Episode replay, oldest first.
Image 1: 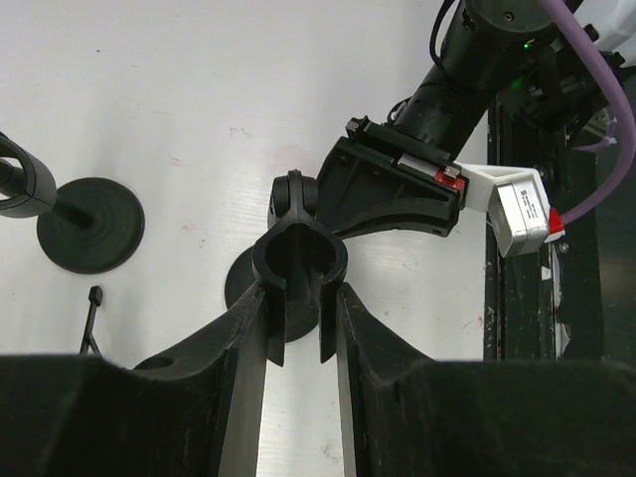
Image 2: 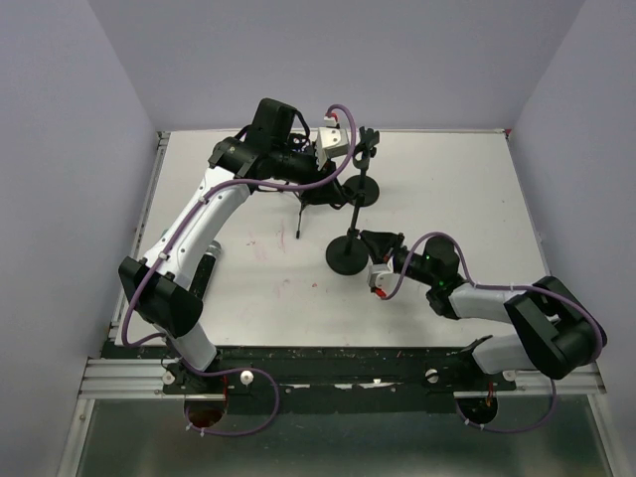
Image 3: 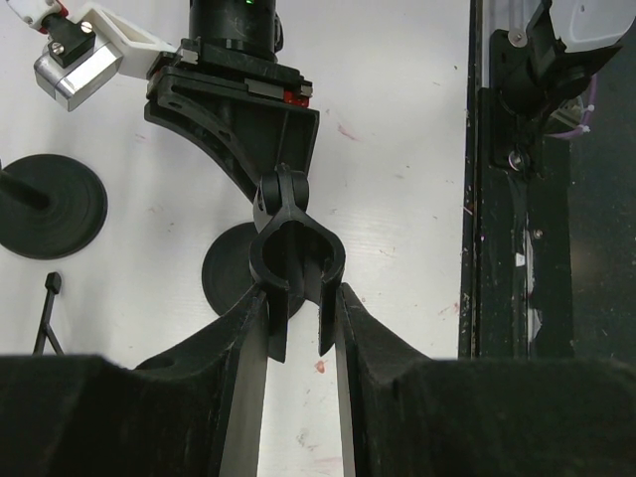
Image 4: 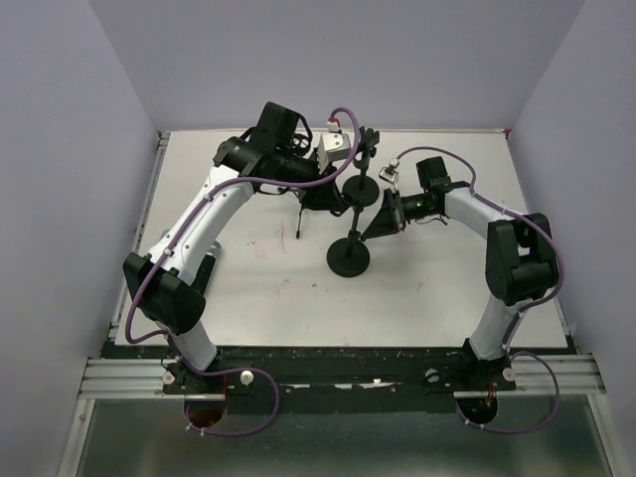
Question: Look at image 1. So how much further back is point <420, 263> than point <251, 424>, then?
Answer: 0.364 metres

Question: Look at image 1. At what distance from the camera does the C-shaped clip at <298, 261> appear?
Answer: 0.153 metres

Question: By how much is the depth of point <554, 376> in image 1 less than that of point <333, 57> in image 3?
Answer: 0.454 metres

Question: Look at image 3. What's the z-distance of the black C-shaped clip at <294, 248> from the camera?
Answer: 0.149 metres

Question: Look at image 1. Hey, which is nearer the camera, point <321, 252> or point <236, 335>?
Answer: Point <236, 335>

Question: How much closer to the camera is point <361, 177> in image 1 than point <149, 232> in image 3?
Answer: 0.119 metres

